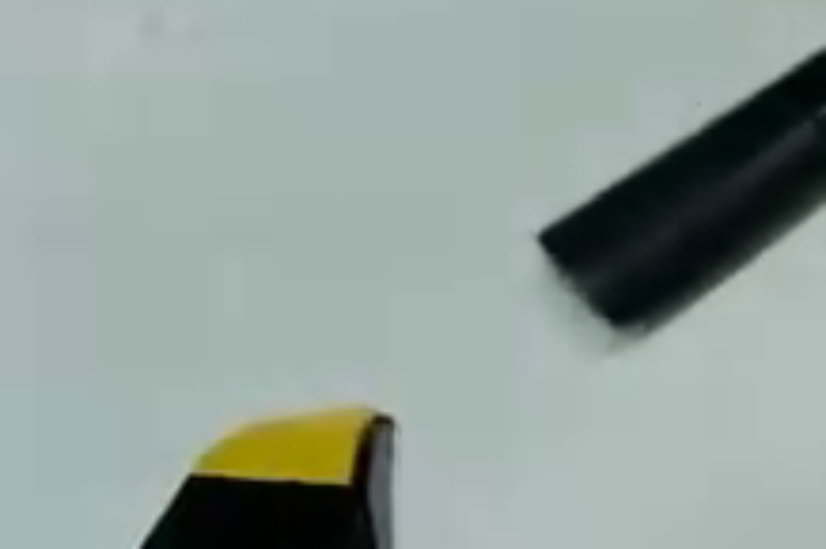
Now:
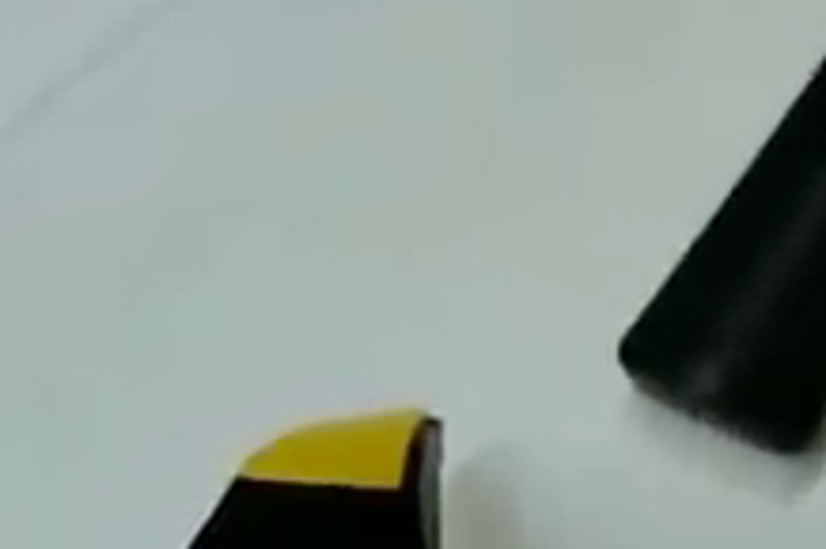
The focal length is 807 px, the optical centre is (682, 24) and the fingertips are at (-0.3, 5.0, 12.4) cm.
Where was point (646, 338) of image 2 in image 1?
[560, 233]
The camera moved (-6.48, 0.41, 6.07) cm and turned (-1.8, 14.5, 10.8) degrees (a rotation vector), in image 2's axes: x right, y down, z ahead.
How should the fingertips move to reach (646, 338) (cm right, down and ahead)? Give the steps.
Same point in image 1: (560, 233)
Lens distortion: significant, but it mostly cancels in the depth
Without the rotation = (560, 233) rotated by (1.8, -14.5, -10.8) degrees = (384, 259)
Parallax in x = 384 - 646 = -262 px
Pixels from centre = 384 - 682 = -298 px
Depth = (focal length · move right - pixels from centre · move ahead) / parallax = (807 · (-6.48) - (-298) · 6.07) / (-262) = (-5229.36 - (-1808.86)) / (-262) = -3420.5 / (-262) = 13.1 cm
Right of the camera ≈ -0.6 cm
Down from the camera ≈ 5.4 cm
Offset = (right, down, depth) - fingertips = (-0.6, 5.4, 13.1) - (-0.3, 5.0, 12.4) = (-0.3, 0.4, 0.7) cm
Would closing now pinch that exact spot? maybe
